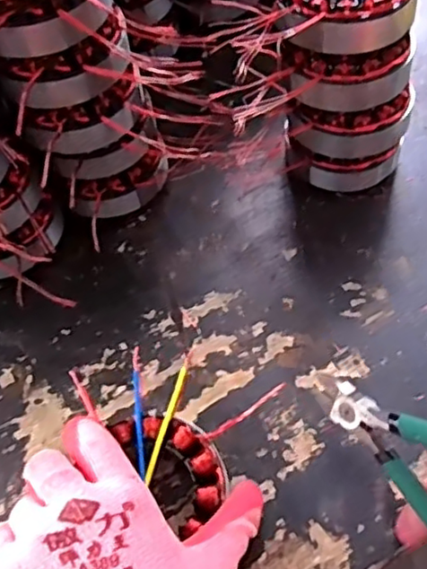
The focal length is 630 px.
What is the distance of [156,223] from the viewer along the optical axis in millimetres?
476

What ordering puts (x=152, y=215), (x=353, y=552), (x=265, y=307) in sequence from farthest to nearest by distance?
(x=152, y=215) → (x=265, y=307) → (x=353, y=552)

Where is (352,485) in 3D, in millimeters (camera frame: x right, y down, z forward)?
(80, 115, 364)

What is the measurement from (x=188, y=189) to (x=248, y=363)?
0.156m

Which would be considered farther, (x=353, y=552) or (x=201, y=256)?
(x=201, y=256)

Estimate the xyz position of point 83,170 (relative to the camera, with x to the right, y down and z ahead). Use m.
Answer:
(-0.089, -0.079, 0.433)

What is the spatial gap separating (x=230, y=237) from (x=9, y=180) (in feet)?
0.516

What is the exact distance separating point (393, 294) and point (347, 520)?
0.499 feet

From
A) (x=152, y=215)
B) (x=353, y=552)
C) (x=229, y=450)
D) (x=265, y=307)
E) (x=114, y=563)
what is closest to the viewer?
(x=114, y=563)

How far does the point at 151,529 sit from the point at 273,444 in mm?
116

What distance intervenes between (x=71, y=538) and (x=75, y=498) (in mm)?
17

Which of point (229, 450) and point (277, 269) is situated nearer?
point (229, 450)

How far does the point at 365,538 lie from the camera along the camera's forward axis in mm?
347

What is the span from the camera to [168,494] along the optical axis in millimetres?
369

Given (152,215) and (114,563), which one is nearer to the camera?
(114,563)

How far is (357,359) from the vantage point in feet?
1.318

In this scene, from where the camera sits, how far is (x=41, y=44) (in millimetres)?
346

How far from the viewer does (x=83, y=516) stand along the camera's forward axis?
0.276 metres

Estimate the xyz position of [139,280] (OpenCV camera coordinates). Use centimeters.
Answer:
(-5.2, -0.4, 45.0)

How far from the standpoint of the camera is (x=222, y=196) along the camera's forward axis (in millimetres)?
485

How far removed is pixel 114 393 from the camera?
0.408 m

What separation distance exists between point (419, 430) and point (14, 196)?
28.0 cm

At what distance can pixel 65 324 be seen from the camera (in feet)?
1.426
